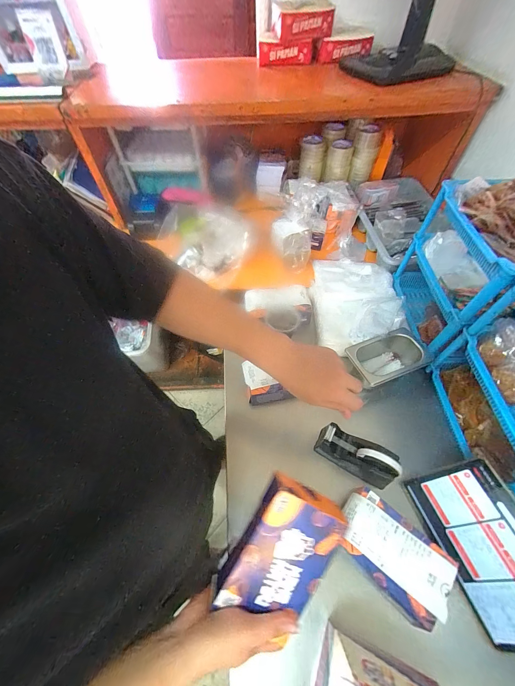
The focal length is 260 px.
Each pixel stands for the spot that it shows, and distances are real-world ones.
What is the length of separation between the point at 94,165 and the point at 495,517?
134.8 centimetres

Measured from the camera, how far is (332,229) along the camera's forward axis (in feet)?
3.406

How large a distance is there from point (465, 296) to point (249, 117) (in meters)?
0.775

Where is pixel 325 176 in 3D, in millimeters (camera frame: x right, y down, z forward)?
(284, -698, 1100)

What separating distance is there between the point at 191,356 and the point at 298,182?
1.151 m

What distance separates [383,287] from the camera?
2.585 feet

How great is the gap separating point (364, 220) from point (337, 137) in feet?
1.461

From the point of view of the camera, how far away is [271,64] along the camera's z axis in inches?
34.43

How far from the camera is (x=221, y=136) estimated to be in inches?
42.22

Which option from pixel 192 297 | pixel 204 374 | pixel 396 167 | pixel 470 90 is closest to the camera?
pixel 192 297

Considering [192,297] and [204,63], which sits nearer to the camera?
[192,297]

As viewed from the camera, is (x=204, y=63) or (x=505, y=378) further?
(x=204, y=63)

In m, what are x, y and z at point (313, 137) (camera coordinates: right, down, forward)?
(0.224, -0.817, 1.045)

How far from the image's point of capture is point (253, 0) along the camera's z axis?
35.52 inches

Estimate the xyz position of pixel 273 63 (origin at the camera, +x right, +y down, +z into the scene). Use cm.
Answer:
(5.3, -92.2, 86.7)

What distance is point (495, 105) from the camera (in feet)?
2.557

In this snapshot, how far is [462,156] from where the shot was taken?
0.983 meters

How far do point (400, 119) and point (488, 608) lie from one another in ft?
4.298

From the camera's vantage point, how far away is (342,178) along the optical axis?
1086mm

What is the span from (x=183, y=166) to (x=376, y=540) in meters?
1.292

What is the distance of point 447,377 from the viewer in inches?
25.37

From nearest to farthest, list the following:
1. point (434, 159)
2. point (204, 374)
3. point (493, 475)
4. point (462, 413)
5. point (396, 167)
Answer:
point (493, 475) < point (462, 413) < point (434, 159) < point (396, 167) < point (204, 374)
